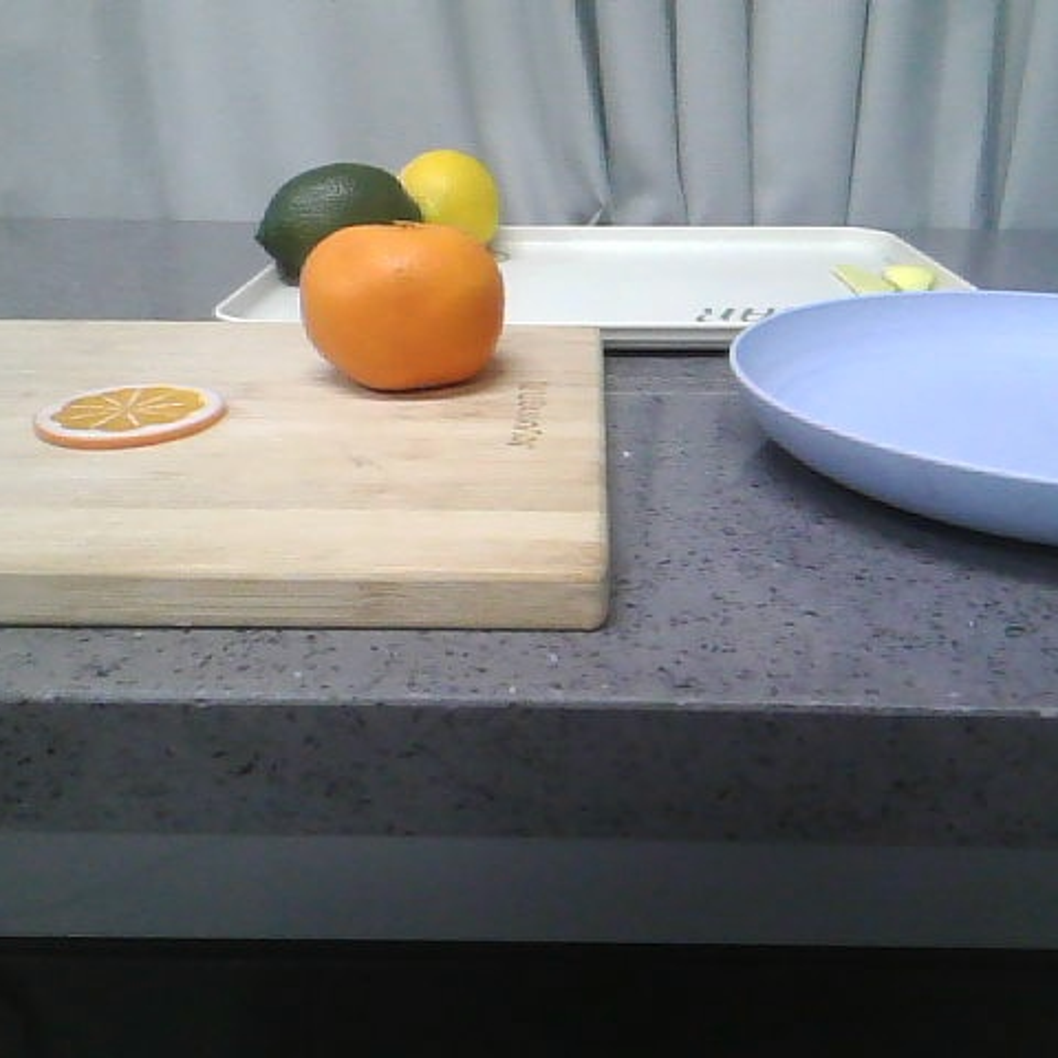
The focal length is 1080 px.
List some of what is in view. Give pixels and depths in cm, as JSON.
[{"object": "orange mandarin fruit", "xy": [382, 305], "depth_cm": 36.7}, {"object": "yellow lemon", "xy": [448, 188], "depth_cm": 64.4}, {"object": "grey curtain", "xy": [576, 113], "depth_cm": 79.4}, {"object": "green lime", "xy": [316, 201], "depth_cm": 58.8}]
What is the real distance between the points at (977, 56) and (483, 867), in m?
0.752
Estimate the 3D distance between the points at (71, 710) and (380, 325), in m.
0.171
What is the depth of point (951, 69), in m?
0.809
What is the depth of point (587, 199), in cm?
83.0
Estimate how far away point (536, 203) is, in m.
0.854
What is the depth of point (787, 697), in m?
0.245
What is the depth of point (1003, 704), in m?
0.245
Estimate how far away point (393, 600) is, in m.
0.267
